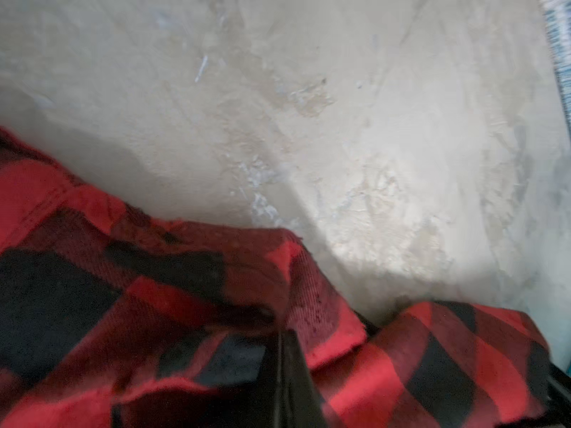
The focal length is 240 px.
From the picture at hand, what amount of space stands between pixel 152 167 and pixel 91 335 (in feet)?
0.21

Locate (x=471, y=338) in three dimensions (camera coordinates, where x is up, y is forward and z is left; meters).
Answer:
(-0.085, 0.179, -0.136)

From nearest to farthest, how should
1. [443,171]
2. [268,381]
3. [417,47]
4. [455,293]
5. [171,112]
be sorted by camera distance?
[268,381] < [171,112] < [417,47] < [443,171] < [455,293]

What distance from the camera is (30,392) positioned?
0.08 meters

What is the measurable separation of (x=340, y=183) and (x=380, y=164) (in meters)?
0.03

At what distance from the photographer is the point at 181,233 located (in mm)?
104

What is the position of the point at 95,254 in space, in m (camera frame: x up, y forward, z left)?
(-0.014, 0.089, 0.071)

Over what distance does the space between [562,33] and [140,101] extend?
394mm

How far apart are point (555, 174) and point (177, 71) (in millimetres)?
407

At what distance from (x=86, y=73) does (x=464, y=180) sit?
0.25 m

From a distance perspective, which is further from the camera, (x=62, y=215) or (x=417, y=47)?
(x=417, y=47)

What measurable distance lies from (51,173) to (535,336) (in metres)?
0.32

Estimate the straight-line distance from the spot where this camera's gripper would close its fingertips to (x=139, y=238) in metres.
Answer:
0.07

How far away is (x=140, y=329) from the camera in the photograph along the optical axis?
97 mm

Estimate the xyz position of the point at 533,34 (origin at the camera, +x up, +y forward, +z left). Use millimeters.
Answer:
(154, 217, -228)

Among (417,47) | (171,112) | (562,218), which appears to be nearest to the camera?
(171,112)

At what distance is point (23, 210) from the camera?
0.247ft

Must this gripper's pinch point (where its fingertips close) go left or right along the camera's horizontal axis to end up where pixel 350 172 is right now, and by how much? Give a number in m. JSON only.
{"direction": "right", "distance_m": 0.041}

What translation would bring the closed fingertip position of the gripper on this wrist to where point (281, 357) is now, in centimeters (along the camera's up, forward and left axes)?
(0.5, -1.7, 0.0)

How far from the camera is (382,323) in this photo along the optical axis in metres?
0.18

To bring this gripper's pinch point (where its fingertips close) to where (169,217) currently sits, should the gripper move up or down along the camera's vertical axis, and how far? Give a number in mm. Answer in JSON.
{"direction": "up", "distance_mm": 47}

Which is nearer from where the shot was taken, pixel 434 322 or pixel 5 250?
pixel 5 250

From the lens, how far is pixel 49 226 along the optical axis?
0.08 meters

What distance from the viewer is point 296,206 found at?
133 mm

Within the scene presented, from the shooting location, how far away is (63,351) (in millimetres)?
87

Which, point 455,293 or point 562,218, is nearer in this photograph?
point 455,293

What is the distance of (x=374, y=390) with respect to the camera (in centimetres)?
14.1
